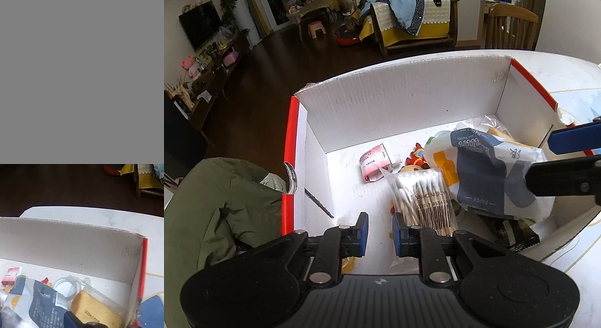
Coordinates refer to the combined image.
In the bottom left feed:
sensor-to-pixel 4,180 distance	2.51 m.
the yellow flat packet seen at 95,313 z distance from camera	0.23 m.
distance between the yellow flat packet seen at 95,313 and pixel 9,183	2.59 m.
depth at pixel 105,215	0.47 m.
